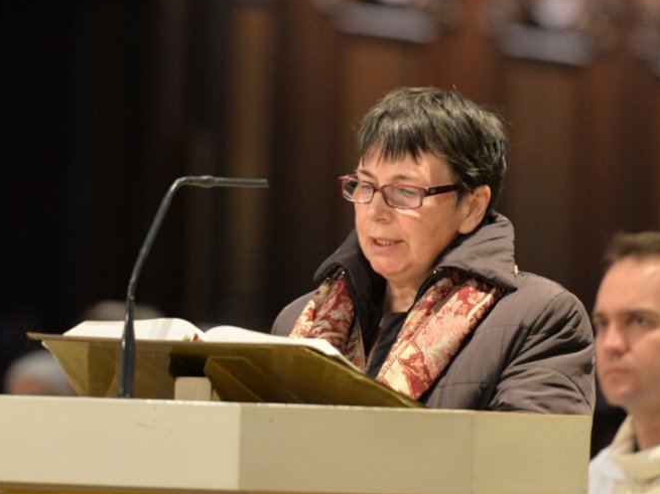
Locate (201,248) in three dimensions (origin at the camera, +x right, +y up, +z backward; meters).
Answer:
(-0.63, 0.00, -19.68)

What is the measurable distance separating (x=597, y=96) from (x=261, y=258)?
366 cm

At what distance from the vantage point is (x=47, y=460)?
473cm

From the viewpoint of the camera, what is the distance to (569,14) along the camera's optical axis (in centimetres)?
2312

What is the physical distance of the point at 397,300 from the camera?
6.43m

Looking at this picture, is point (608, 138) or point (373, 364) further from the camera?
point (608, 138)

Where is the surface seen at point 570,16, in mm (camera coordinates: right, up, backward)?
(1380, 1323, -23119)

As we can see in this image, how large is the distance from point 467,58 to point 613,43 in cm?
161

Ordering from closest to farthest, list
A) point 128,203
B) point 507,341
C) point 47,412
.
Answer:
point 47,412
point 507,341
point 128,203

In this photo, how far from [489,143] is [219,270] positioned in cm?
1371

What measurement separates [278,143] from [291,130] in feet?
0.33

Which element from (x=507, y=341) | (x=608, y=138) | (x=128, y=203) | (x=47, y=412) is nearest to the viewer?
(x=47, y=412)

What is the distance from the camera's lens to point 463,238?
20.7ft

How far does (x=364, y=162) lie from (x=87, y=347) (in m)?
0.88

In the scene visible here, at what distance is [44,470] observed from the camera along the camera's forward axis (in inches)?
186

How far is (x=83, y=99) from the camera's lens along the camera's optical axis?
2006cm

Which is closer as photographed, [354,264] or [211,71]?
[354,264]

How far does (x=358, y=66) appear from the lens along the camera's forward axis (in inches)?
836

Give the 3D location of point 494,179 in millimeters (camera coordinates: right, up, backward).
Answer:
(258, 106, -6327)

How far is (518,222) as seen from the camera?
22.6 meters

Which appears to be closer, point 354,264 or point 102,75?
point 354,264

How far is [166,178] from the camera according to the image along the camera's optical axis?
1957cm

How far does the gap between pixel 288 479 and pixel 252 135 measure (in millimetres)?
15719
